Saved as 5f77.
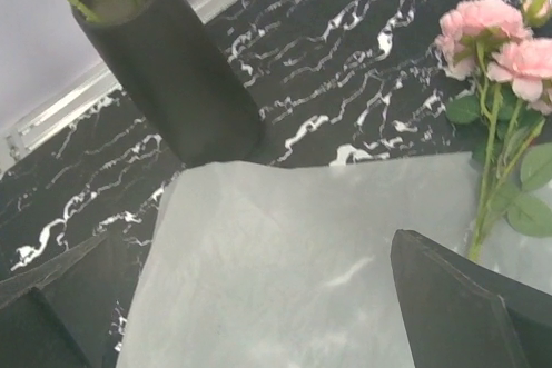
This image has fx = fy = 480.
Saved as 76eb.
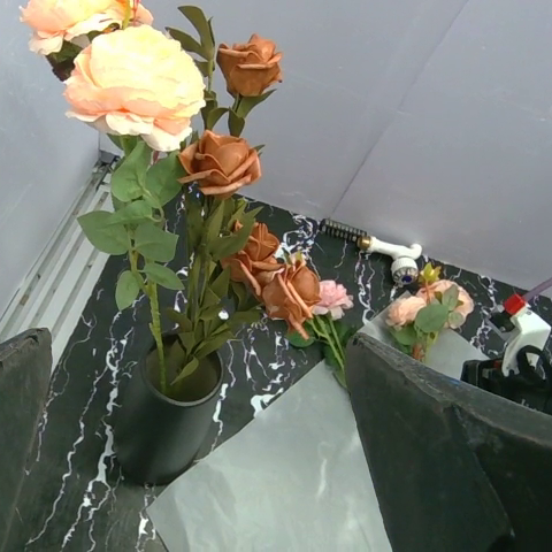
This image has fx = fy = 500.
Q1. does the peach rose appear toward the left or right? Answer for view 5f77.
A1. right

